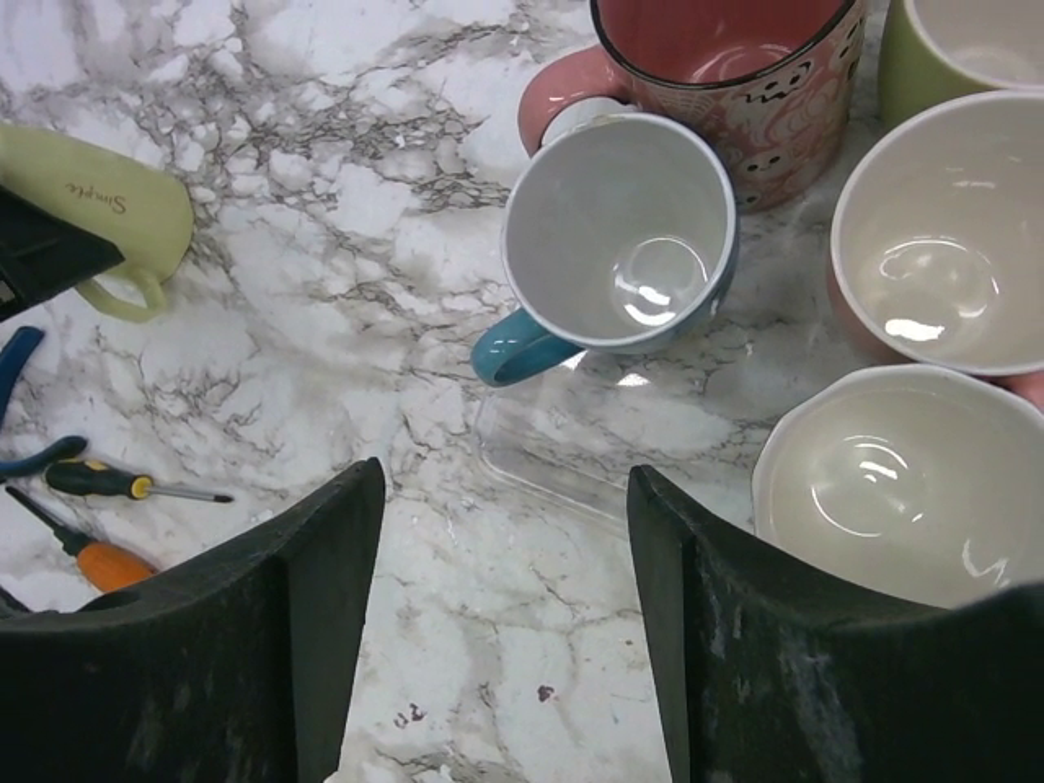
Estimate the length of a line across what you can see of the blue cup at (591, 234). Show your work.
Physical size ~ 8.0 cm
Edges: (567, 135), (621, 353)
Size in pixels = sqrt((621 - 567)**2 + (353 - 135)**2) = 225 px
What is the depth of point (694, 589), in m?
0.087
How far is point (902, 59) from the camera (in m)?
0.204
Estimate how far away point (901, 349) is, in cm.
18.5
